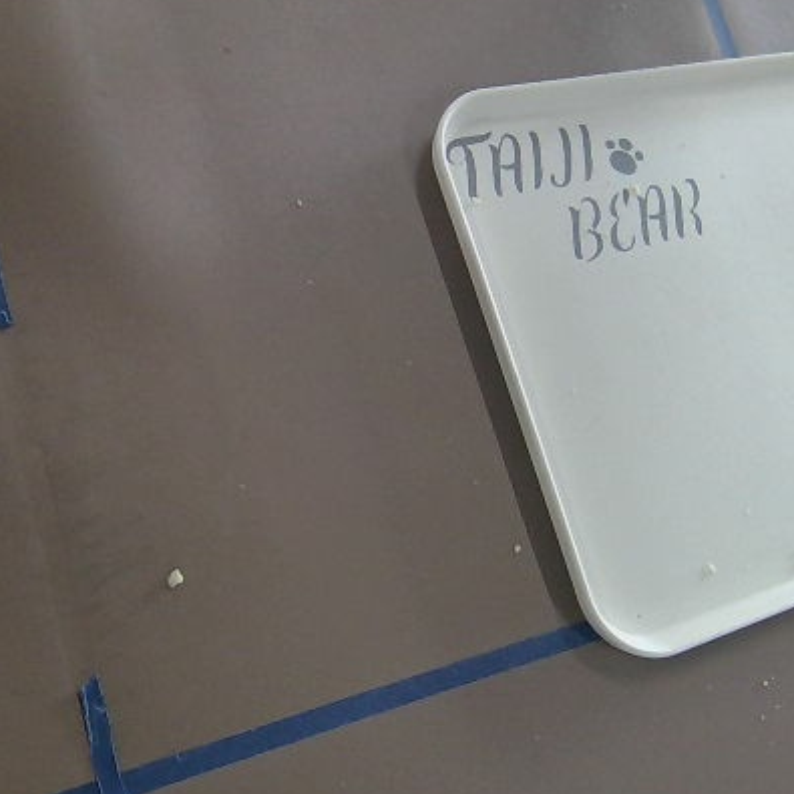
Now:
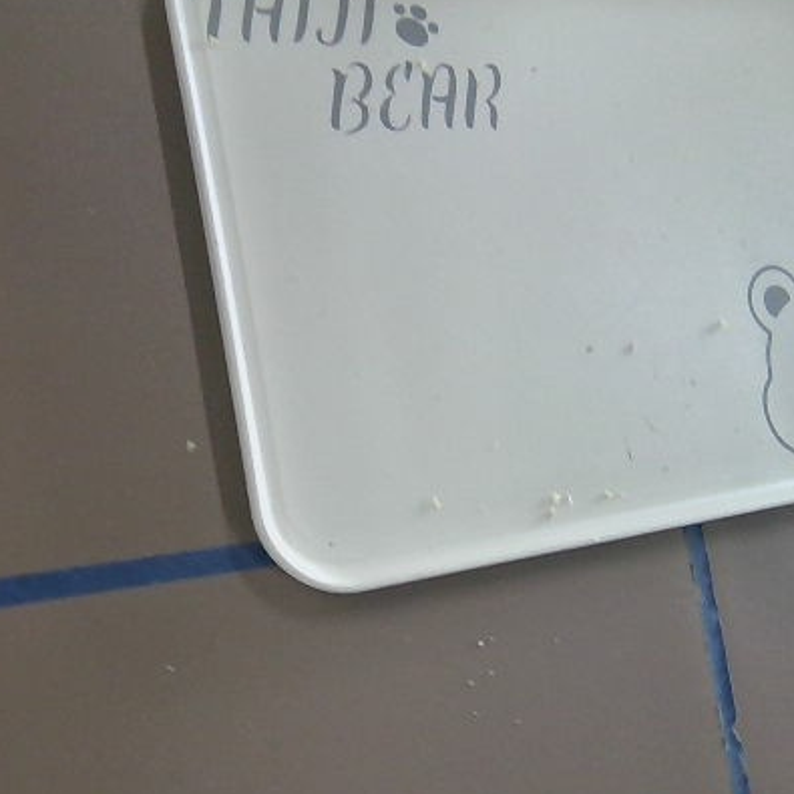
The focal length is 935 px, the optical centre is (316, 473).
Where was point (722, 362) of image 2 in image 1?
out of view
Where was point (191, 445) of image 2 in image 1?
[518, 548]
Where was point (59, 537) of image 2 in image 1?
[437, 640]
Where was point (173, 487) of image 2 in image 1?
[513, 585]
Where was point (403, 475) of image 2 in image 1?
[683, 547]
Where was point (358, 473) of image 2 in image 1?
[649, 551]
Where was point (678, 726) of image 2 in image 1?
out of view
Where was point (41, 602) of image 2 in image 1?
[433, 695]
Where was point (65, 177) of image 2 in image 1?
[389, 339]
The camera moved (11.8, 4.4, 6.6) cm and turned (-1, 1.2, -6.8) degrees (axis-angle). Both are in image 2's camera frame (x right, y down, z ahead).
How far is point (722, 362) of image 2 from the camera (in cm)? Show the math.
In image 1: out of view, so can't triangulate
Depth by eye ≈ 42.1 cm
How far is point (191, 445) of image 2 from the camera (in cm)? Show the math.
In image 1: (518, 548)
Lens distortion: small
Without the rotation = (518, 548) rotated by (1, -1.2, 6.8) degrees = (488, 553)
Parallax in x = 488 − 191 = 297 px
Pixels from centre = 488 − 316 = 172 px
Depth = (focal length × move right − pixels from centre × move ahead) ÷ parallax = (935 × 11.8 − 172 × 6.6) ÷ 297 = (11033 − 1135.2) ÷ 297 = 9897.8 ÷ 297 = 33.3 cm
